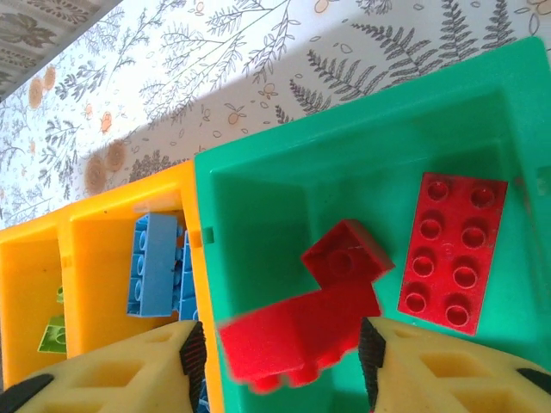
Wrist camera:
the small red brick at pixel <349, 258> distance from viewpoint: 16 cm
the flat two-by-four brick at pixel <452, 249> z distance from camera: 14 cm
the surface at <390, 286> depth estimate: 17 cm
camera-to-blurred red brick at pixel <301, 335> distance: 10 cm
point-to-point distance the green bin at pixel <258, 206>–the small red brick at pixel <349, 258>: 5 cm
